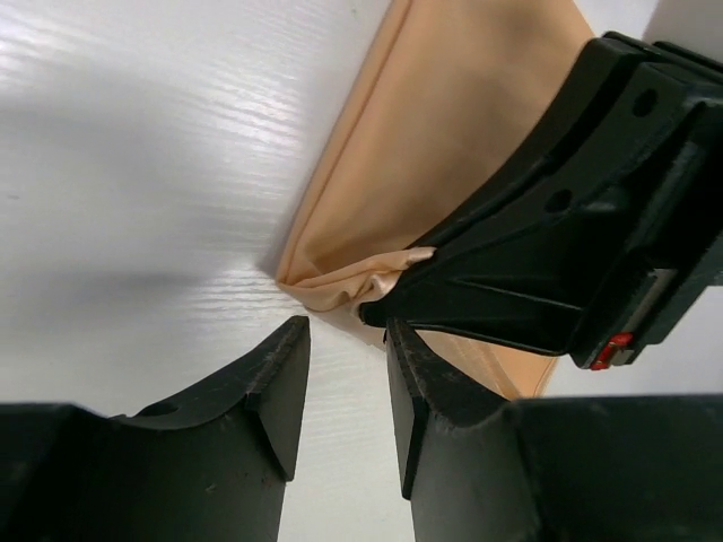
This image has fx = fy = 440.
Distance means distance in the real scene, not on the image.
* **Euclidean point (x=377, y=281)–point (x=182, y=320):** 76 millimeters
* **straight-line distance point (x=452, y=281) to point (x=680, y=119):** 81 millimeters
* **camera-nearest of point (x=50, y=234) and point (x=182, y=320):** point (x=50, y=234)
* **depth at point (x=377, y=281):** 161 millimeters
